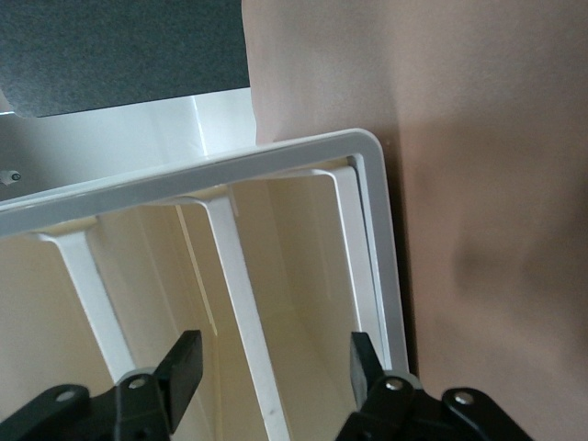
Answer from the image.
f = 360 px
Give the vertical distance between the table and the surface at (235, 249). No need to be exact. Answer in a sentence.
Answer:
Its height is 9 cm.
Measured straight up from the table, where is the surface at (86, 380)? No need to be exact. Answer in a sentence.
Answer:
Its height is 19 cm.
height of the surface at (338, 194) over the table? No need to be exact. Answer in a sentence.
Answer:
Its height is 3 cm.
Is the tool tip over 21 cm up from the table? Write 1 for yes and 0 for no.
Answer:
0.
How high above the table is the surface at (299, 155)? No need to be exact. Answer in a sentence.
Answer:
Its height is 5 cm.
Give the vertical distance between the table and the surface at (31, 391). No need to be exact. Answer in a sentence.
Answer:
It's 22 cm up.
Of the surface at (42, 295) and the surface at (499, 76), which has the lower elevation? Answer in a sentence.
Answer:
The surface at (499, 76) is lower.
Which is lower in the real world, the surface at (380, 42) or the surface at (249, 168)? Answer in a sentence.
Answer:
It's the surface at (380, 42).
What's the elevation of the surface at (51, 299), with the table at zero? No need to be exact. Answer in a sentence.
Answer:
Its height is 19 cm.
